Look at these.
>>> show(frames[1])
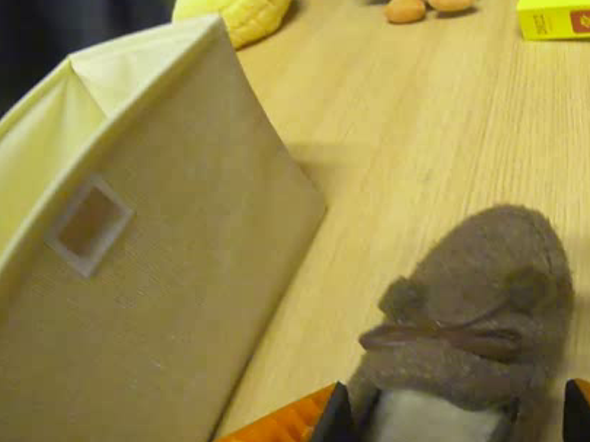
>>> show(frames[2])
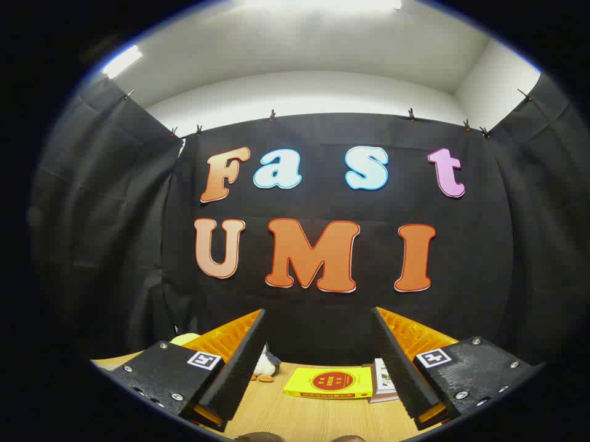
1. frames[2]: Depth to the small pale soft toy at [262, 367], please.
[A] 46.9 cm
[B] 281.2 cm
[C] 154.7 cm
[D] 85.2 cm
A
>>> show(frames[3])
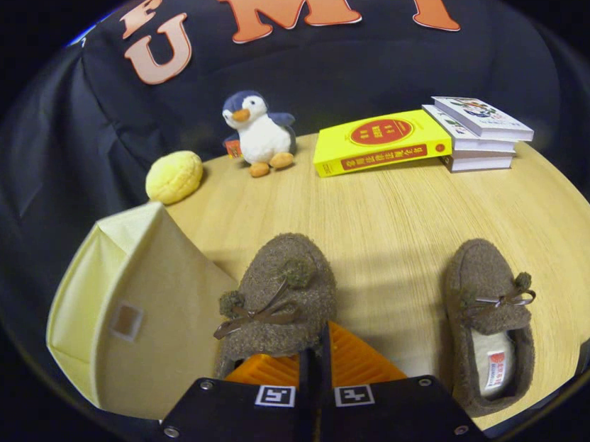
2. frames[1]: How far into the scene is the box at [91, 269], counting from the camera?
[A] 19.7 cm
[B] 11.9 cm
A
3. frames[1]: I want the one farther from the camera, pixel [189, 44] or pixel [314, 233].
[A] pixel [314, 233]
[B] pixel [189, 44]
A
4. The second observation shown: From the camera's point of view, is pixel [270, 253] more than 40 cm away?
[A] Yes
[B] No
A
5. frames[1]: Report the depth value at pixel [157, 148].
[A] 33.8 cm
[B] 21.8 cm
B
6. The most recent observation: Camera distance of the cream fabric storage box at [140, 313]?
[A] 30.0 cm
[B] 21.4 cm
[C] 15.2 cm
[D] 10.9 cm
C
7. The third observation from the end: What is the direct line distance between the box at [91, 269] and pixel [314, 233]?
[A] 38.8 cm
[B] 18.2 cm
B
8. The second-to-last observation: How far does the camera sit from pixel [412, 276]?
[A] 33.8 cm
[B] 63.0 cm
B
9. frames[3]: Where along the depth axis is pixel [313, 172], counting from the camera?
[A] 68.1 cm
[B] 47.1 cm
B
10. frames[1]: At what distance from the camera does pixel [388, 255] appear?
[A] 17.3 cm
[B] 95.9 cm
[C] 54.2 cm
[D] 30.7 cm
D
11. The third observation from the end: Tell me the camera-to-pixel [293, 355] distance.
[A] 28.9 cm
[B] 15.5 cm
A
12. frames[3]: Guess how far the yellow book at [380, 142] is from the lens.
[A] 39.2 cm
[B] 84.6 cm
A
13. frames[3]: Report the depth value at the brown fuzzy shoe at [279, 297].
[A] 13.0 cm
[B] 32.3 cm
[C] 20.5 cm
A
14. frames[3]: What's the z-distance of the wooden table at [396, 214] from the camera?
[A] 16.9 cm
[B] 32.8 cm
B
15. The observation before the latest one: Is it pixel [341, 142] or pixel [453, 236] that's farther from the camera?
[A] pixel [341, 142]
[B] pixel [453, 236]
A
